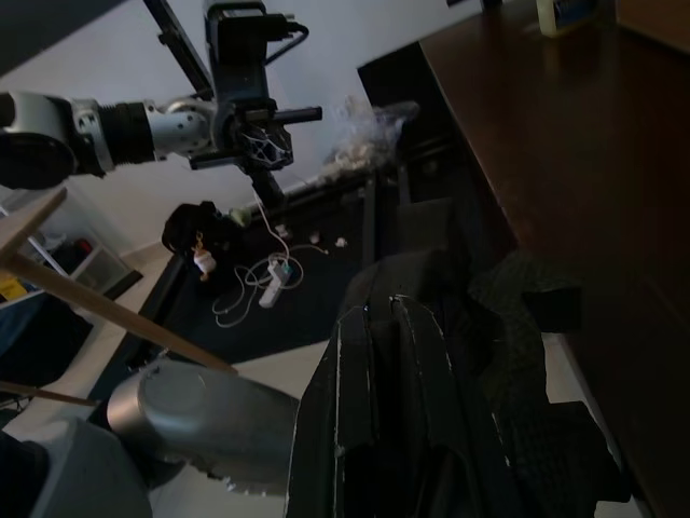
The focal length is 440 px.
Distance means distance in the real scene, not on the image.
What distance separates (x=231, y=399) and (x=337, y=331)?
32.1 centimetres

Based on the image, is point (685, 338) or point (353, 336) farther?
point (685, 338)

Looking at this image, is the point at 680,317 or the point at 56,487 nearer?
the point at 680,317

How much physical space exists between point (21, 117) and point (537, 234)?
366 mm

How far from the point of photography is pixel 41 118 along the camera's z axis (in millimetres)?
334

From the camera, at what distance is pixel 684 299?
0.568ft

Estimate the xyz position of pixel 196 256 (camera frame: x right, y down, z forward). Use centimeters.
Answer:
(-44.7, 1.1, 132.0)

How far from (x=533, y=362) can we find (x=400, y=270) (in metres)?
0.044

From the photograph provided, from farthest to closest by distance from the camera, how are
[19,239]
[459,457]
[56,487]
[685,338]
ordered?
[19,239], [56,487], [685,338], [459,457]

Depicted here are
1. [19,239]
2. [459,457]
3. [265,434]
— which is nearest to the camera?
[459,457]

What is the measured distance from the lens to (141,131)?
0.366m

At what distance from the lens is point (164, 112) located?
1.207ft

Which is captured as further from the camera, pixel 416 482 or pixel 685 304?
pixel 685 304

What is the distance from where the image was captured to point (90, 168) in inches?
14.60

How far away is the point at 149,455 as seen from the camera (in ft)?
1.147

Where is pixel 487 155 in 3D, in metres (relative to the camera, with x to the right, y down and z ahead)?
(0.106, -0.071, 0.323)

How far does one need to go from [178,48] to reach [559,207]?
1.157 metres

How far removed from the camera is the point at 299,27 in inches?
13.57

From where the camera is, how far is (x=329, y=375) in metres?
0.079

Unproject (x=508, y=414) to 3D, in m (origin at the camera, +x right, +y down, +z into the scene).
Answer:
(0.041, 0.041, 0.109)

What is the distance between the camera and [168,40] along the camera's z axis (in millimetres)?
1122

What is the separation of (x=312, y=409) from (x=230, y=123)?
0.329 meters

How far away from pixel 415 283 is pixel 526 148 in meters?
0.236
